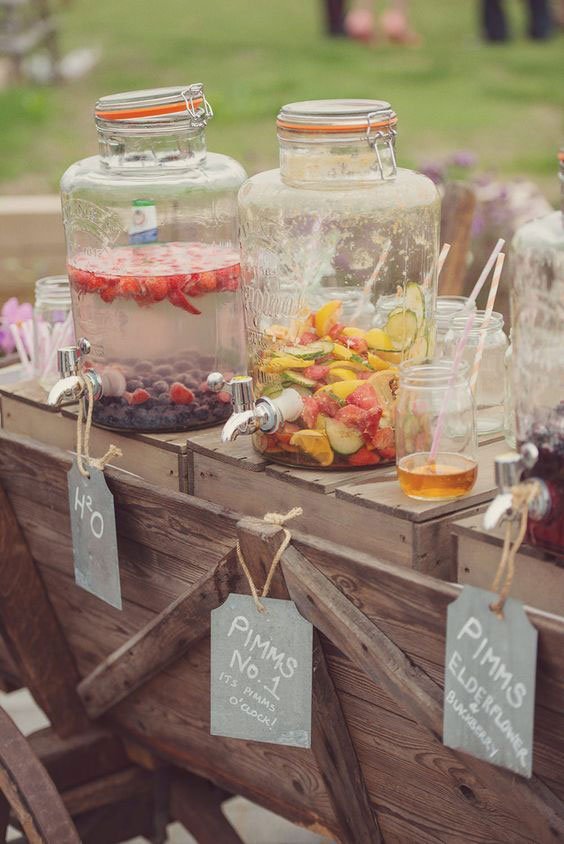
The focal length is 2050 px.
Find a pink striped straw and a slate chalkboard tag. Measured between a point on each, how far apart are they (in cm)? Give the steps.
Pink striped straw: pixel (449, 387), depth ≈ 185.9 cm
Slate chalkboard tag: pixel (489, 680), depth ≈ 171.7 cm
Offset in the image plane ≈ 24.9 cm
Depth offset = 185.9 - 171.7 = 14.2 cm
Total distance = √(offset in the image plane² + depth offset²) = √(24.9² + 14.2²) = 28.7 cm
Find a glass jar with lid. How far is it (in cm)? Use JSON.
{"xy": [335, 280], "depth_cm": 199.2}
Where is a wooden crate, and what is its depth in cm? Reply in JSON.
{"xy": [341, 500], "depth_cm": 191.2}
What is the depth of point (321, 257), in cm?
198.7
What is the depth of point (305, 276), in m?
1.998
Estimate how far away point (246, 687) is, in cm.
193.0
